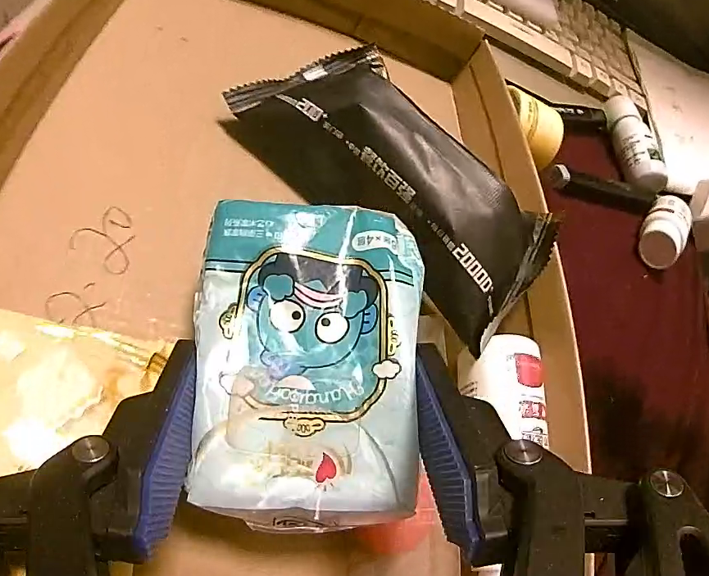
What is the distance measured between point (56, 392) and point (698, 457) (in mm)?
316

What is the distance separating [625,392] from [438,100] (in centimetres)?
19.2

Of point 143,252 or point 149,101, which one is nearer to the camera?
point 143,252

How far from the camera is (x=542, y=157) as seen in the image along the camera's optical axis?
0.841ft

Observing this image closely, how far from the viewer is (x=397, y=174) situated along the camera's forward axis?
0.537 ft

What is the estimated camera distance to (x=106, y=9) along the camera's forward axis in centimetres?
18.6

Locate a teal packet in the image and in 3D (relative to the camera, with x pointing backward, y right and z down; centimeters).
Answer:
(307, 360), at (-10.9, -1.0, 1.6)

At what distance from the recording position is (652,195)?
324mm

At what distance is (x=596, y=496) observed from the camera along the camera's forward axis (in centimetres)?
7.8

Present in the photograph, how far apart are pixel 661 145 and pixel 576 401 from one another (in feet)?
1.053

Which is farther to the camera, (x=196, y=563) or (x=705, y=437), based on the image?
(x=705, y=437)

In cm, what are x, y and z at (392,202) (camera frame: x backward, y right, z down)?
(-16.5, 1.3, -2.8)

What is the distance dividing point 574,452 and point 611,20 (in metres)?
0.454

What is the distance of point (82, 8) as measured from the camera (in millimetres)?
162

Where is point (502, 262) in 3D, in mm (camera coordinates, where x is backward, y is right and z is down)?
(-164, 50, -8)

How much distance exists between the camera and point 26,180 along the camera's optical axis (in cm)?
14.3

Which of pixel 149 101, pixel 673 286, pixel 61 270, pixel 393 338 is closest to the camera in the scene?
pixel 393 338

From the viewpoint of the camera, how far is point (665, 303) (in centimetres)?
28.9
